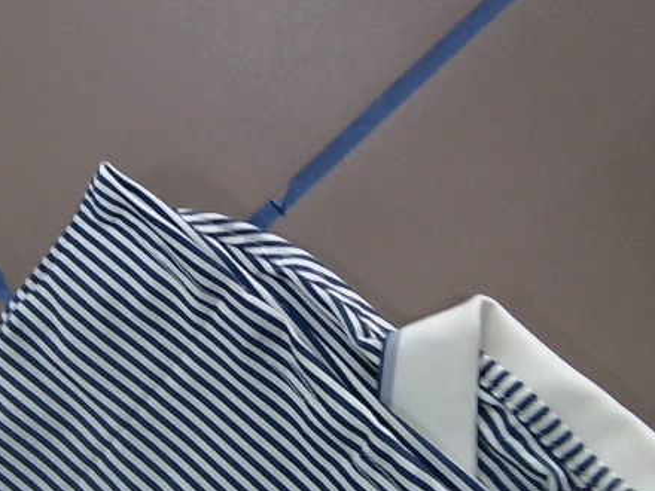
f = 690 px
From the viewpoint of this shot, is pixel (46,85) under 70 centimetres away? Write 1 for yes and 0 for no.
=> 1
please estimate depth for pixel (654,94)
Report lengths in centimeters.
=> 29.9 centimetres.
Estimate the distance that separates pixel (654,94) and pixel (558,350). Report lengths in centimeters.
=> About 11.4 centimetres apart.
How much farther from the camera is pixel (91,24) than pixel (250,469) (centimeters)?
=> Something like 6.6 centimetres.
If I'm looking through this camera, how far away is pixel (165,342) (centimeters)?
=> Somewhere near 29.9 centimetres.
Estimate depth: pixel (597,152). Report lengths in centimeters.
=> Maybe 29.7 centimetres.
